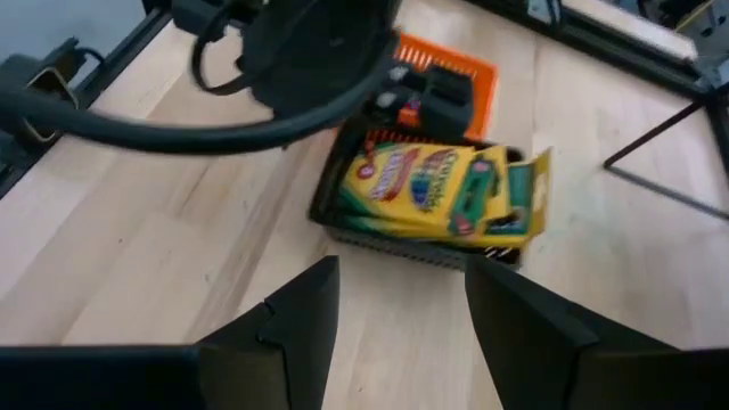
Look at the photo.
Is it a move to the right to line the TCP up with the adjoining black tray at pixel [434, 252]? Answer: Yep.
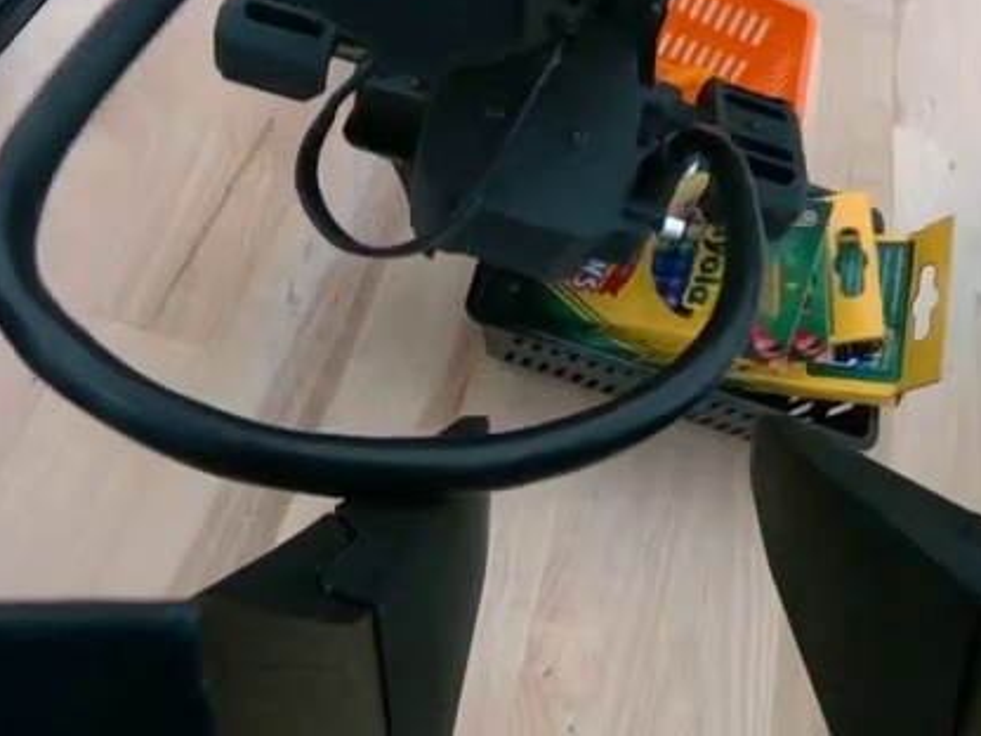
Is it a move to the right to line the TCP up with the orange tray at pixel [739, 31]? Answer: Yep.
